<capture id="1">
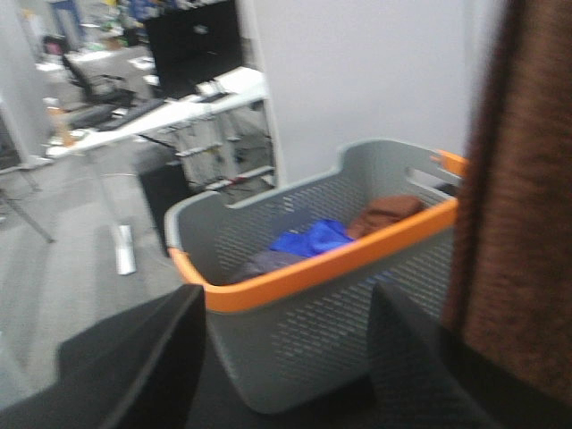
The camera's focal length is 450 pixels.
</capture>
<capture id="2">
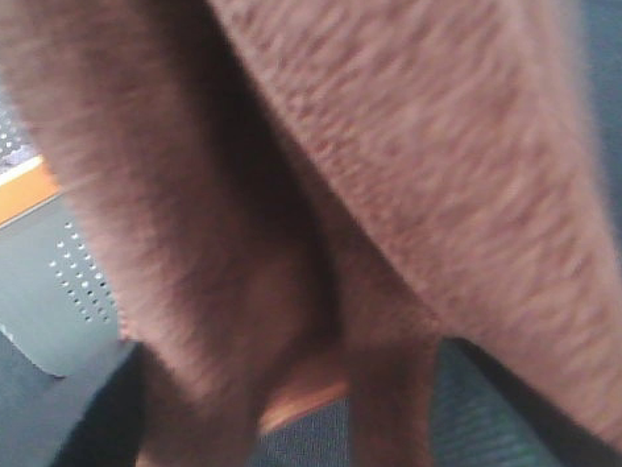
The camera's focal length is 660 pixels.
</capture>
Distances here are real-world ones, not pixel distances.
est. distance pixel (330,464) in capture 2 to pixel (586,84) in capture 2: 46 centimetres
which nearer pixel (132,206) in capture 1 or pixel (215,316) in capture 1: pixel (215,316) in capture 1
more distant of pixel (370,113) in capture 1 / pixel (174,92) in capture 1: pixel (174,92) in capture 1
